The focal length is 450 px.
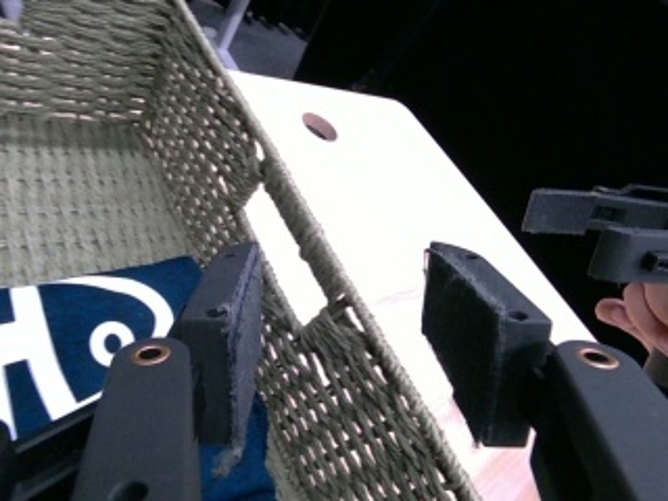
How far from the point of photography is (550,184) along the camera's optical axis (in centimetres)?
148.4

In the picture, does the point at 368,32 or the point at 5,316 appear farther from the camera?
the point at 368,32

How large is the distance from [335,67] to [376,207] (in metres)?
1.44

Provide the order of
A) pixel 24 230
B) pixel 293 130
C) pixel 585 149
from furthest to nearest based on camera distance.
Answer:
pixel 585 149, pixel 293 130, pixel 24 230

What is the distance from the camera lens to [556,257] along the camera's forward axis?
4.434ft

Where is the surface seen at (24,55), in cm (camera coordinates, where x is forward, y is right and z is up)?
(27.5, -19.8, 12.5)

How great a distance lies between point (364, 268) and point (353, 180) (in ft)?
0.42

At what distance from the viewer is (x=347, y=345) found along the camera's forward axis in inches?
8.34

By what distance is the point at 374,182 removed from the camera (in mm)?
531

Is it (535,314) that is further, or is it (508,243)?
(508,243)

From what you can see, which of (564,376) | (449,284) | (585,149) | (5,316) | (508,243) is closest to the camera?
(564,376)

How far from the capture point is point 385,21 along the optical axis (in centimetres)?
168.6

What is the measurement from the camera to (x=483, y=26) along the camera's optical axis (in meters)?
1.61

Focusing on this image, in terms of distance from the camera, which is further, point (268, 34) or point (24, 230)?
point (268, 34)

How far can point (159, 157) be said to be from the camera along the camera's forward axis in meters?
0.34

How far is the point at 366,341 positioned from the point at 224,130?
0.496 feet

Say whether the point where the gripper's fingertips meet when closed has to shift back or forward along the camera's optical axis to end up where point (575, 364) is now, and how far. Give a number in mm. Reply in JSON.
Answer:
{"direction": "back", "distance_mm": 46}

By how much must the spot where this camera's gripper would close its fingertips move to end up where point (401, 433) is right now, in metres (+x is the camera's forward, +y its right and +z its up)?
(0.080, 0.026, -0.070)

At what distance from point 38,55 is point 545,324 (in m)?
0.34

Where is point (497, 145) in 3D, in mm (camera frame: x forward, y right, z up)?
(1592, 560, 363)

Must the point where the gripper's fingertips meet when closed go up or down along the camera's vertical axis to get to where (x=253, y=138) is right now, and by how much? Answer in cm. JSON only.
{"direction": "up", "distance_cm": 6.9}

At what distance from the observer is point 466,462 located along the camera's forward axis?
0.35 meters

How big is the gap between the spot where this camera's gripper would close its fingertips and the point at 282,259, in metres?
0.26

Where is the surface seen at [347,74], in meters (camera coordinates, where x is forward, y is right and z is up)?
(1.804, 0.051, 0.701)

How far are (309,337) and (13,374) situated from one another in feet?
0.42

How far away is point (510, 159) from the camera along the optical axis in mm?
1564
